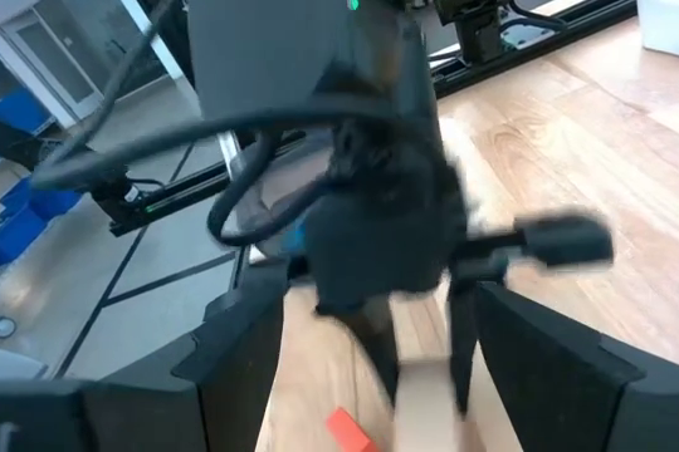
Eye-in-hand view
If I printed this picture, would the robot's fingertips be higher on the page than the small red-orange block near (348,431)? yes
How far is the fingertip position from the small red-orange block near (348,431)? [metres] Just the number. 0.169
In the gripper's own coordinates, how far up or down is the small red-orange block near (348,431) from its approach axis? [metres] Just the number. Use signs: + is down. 0.144
